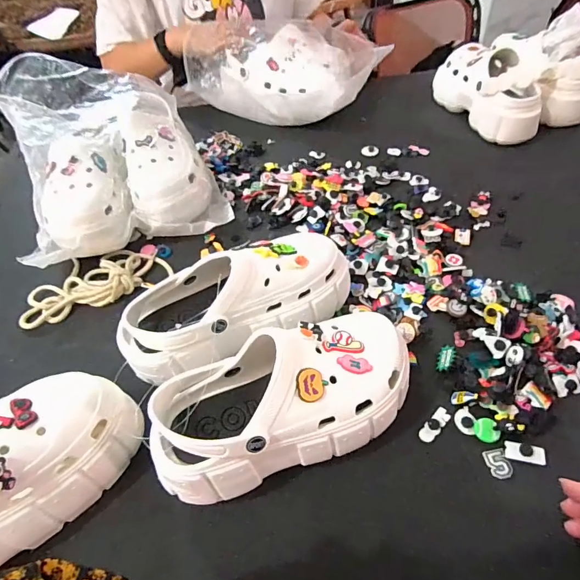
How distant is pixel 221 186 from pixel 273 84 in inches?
9.78

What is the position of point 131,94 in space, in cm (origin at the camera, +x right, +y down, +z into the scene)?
(-22.5, -27.7, 62.2)

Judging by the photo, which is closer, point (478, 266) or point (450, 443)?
point (450, 443)

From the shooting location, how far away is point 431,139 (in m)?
0.74

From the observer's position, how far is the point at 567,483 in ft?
0.95

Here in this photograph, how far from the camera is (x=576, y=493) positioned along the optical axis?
28.2 cm

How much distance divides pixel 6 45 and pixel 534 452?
2.86 metres

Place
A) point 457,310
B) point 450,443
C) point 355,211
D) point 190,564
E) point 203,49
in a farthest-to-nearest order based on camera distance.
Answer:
point 203,49
point 355,211
point 457,310
point 450,443
point 190,564

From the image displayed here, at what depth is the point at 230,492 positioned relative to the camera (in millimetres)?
321

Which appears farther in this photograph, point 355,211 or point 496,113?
point 496,113

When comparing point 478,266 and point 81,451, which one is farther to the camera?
point 478,266

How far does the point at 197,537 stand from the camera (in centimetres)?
33.3

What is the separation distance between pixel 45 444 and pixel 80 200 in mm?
327

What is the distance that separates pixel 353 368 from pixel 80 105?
56.1 cm

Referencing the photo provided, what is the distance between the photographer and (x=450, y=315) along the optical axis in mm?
454

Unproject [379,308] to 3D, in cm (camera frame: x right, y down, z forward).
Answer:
(10.8, 2.4, 46.8)

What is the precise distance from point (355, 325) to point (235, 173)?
1.433ft

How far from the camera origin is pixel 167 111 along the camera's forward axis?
64.4 cm

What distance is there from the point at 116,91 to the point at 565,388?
0.70 m

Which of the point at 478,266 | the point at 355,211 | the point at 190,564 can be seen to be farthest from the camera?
the point at 355,211

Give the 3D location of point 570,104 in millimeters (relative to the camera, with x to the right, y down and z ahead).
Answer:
(495, -321, 702)

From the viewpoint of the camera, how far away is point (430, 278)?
50.4cm

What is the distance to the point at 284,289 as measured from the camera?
0.41 metres
